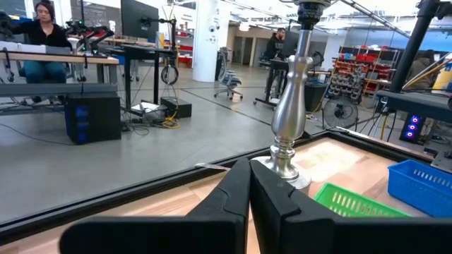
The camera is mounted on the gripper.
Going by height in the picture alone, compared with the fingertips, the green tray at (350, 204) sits lower.
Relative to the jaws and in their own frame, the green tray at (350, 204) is 18.1 cm to the right, 17.7 cm down and 19.7 cm forward.
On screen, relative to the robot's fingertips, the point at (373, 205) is lower.
